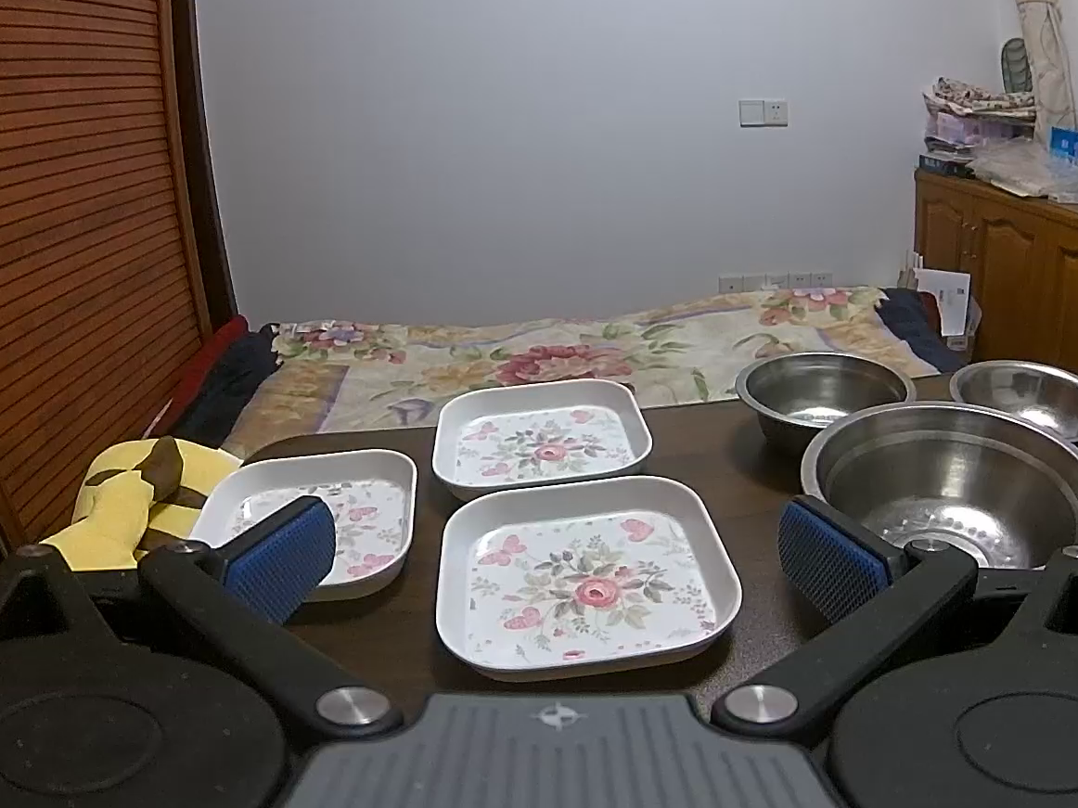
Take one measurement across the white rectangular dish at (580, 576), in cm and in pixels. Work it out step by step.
Physical size ≈ 15.3 cm
Edge pixels: (437, 594), (730, 562)
Size in the image = √((730 − 437)² + (594 − 562)²) = 295 px
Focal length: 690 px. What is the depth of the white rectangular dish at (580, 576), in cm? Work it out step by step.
Distance from the camera = focal length × physical size / size in the image = 690 × 15.3 / 295 = 35.8 cm
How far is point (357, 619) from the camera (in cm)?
34.0
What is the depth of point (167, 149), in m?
1.151
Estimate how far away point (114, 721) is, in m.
0.049
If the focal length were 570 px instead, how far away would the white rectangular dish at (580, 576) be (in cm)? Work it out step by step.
Distance from the camera = focal length × physical size / size in the image = 570 × 15.3 / 295 = 29.6 cm
